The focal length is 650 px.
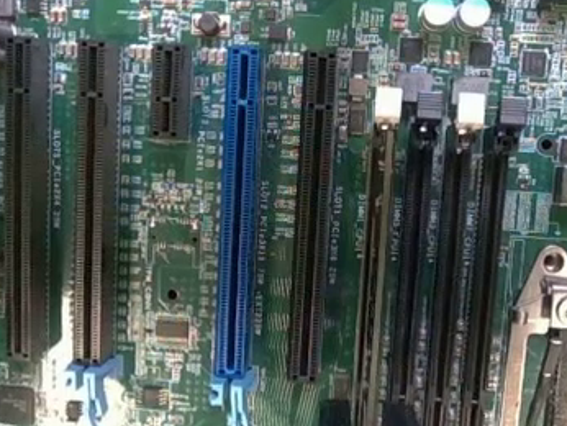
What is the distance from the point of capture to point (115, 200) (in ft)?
0.604

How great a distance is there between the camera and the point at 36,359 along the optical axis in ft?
0.629

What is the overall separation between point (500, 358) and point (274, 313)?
0.066m

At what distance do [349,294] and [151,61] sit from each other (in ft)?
0.279

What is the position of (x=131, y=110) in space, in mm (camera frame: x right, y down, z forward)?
(-42, -29, 184)

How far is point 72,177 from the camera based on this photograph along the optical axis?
186 millimetres

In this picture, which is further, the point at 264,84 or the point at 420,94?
the point at 264,84

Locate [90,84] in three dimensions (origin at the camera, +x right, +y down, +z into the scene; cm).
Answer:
(-5.2, -3.4, 17.7)

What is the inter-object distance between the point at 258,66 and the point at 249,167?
0.027 metres

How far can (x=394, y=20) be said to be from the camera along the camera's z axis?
0.175 m

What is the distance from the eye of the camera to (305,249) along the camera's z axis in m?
0.177

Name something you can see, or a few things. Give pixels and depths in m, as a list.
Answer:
- ram (376, 331): 0.177 m
- motherboard (167, 302): 0.187 m

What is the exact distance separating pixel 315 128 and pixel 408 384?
0.076m

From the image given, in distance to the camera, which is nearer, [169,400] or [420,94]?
[420,94]

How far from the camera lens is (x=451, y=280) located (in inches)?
6.93

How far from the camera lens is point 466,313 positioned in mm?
178

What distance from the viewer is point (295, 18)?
0.584 feet
